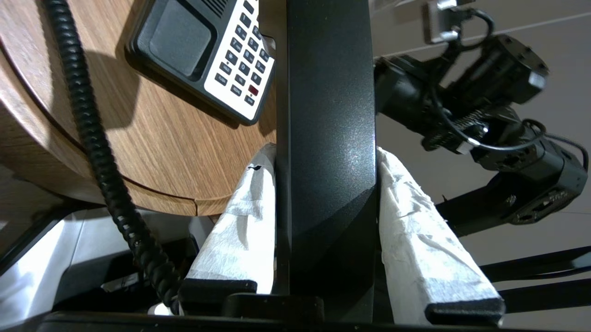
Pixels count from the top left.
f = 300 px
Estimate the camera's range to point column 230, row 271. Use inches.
2.6 in
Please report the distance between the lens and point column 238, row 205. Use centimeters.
8.2 cm
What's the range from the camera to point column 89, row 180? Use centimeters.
24.4 cm
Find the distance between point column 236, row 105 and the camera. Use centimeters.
33.9 cm
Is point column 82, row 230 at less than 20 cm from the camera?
No
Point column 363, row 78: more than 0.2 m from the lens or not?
No
